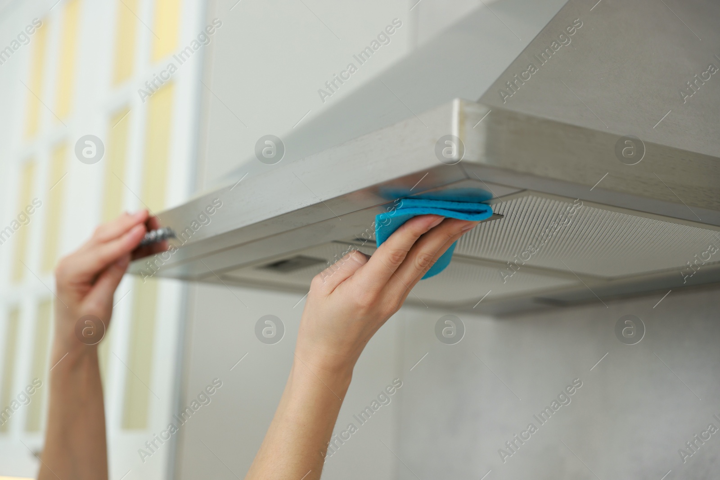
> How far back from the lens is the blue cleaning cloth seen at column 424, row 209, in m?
0.89
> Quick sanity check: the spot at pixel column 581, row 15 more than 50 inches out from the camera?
no
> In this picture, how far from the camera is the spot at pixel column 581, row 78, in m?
0.96
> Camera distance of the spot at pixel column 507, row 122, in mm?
805
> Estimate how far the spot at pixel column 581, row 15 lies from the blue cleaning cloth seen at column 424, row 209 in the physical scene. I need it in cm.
31
